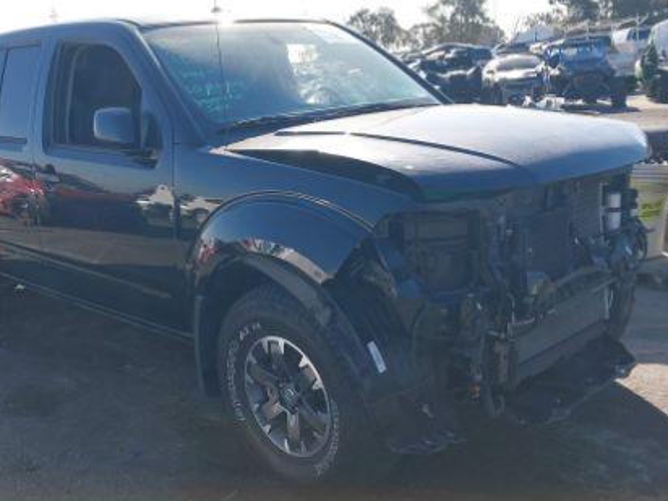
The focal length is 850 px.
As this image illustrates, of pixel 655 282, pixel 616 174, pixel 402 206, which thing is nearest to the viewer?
pixel 402 206

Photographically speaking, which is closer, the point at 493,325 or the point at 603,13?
the point at 493,325

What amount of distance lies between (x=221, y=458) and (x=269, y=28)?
2.36 m

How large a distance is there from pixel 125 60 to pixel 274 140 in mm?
1012

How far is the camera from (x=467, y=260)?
334 centimetres

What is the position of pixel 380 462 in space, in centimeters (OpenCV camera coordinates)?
(18, 85, 337)

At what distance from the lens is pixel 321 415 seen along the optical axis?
345cm

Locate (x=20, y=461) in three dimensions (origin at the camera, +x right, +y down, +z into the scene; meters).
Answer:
(-1.56, 1.05, 4.08)

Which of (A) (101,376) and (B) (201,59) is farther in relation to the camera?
(A) (101,376)

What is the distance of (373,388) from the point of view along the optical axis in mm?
3169

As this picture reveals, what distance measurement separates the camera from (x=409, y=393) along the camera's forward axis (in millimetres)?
3207

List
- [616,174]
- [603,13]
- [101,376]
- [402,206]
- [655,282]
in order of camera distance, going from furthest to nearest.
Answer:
[603,13]
[655,282]
[101,376]
[616,174]
[402,206]

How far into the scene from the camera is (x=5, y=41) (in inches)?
206

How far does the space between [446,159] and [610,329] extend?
1.54 meters

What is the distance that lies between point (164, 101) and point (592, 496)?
2.58m

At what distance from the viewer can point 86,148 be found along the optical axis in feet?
14.7

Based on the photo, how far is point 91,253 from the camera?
4559mm

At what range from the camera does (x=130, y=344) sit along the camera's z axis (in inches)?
227

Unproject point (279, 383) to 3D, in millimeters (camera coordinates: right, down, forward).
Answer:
(-233, 570, 3605)

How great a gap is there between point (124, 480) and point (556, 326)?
6.79ft

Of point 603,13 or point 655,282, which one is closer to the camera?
point 655,282

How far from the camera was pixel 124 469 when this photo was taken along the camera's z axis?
396cm

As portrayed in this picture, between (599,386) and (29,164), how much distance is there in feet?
10.7
